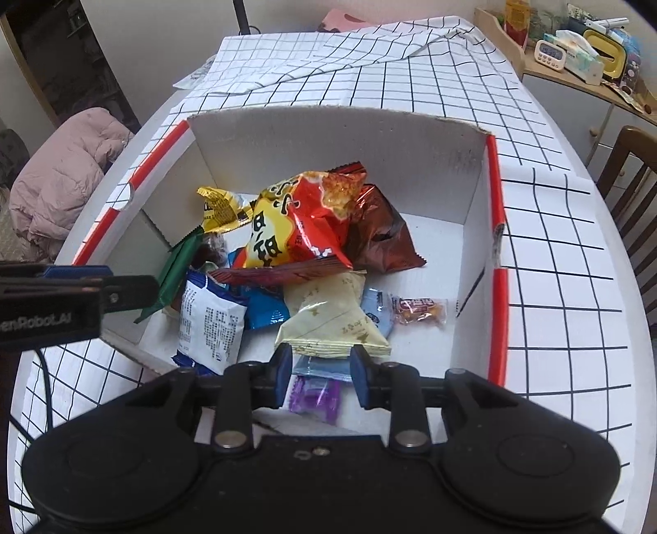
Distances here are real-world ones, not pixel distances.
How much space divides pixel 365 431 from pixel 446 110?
436 millimetres

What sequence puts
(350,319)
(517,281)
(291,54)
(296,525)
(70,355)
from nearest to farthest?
(296,525), (350,319), (517,281), (70,355), (291,54)

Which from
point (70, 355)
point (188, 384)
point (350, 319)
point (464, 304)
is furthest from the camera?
point (70, 355)

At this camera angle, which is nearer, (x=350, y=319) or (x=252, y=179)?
(x=350, y=319)

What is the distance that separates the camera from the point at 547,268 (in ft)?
0.782

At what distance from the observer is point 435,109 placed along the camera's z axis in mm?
385

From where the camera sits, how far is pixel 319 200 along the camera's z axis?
19.0 cm

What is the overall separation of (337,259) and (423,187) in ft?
0.478

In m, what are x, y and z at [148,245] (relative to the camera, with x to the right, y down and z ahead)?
(-0.161, -0.032, 0.248)

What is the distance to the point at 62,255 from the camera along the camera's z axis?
351mm

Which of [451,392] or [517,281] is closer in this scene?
[451,392]

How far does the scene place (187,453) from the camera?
4.9 centimetres

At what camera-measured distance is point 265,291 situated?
0.739 ft

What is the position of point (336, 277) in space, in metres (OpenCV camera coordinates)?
(0.009, -0.002, 0.194)

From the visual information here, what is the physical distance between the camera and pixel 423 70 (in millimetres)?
467

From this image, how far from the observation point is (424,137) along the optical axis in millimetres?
212

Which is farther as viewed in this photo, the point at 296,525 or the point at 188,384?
the point at 188,384

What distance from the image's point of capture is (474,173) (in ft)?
0.719

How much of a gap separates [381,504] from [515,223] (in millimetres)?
311

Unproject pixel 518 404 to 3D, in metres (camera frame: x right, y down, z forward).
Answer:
(0.052, 0.033, 0.065)

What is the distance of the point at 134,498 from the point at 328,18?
0.965 meters

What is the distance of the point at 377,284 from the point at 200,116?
0.232 metres

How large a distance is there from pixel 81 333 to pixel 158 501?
80mm
